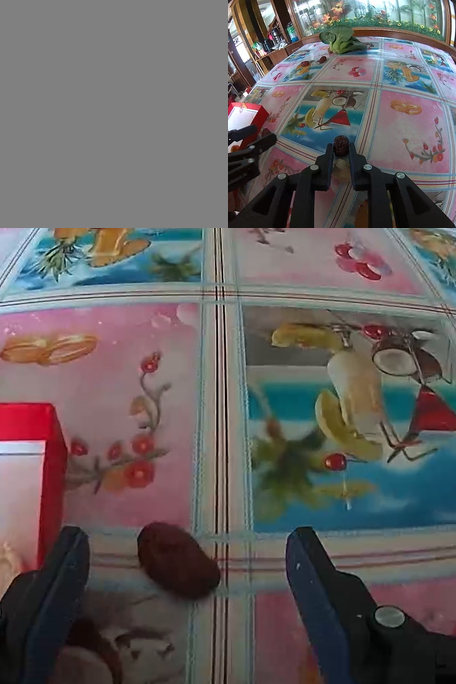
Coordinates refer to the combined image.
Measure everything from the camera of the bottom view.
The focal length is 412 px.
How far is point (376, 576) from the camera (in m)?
0.129
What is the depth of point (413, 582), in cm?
12.6
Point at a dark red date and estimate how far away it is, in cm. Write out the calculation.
Pixel: (178, 561)
Endpoints: (142, 528), (208, 594)
Size in the image = √((208 - 142)² + (594 - 528)²) = 93 px
True size ≈ 3.0 cm
Distance = focal length × true size / size in the image = 412 × 3.0 / 93 = 13.3 cm
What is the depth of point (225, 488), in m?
0.153
